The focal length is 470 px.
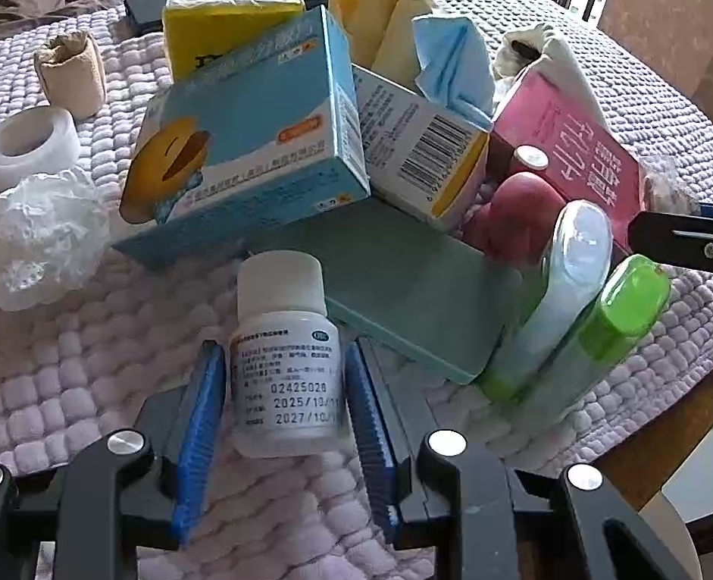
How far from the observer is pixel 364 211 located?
0.155m

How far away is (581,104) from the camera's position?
224 millimetres

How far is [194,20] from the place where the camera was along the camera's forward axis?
146mm

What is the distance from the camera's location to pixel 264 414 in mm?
104

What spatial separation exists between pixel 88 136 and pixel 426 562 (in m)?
0.224

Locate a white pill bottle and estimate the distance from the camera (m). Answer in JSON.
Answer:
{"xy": [285, 358], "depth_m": 0.108}

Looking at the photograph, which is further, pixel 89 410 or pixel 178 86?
pixel 178 86

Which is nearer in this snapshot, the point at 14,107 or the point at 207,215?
the point at 207,215

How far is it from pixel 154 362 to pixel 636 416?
0.567 ft

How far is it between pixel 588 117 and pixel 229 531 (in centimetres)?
24.8

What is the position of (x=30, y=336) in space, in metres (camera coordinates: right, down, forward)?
(-0.109, 0.018, 0.131)

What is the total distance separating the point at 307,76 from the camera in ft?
0.436

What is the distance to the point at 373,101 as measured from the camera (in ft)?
0.497

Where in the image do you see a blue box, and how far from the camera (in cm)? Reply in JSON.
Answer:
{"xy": [245, 139], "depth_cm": 13.1}

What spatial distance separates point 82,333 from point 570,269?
0.146 meters

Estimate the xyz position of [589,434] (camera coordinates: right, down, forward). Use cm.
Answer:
(8.3, 5.1, 14.5)

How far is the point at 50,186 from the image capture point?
4.89 inches

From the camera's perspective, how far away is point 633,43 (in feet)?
3.150

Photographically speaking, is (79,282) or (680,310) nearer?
(79,282)
